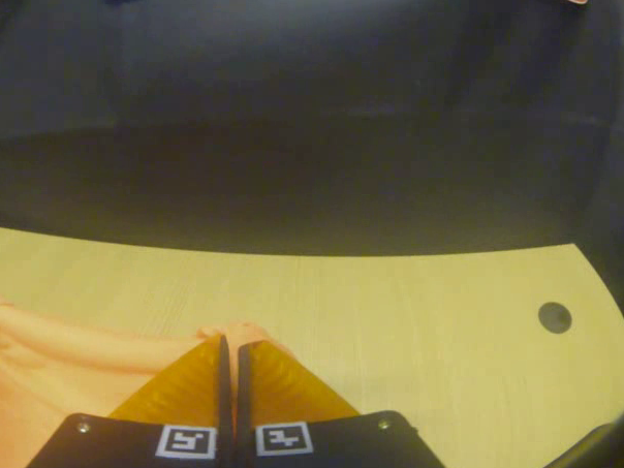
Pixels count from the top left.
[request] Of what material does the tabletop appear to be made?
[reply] Light-coloured wood or wood laminate
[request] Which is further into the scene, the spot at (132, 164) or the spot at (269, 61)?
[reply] the spot at (132, 164)
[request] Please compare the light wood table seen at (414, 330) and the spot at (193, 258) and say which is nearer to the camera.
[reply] the light wood table seen at (414, 330)
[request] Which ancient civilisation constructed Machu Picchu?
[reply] The Inca civilisation
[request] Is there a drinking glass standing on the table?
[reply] No, there is no drinking glass on the table.
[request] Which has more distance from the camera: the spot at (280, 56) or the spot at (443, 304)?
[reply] the spot at (443, 304)
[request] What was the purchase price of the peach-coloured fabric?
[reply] The price of the fabric cannot be determined from the photo.
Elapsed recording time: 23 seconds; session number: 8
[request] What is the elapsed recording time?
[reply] The elapsed recording time is 23 seconds.
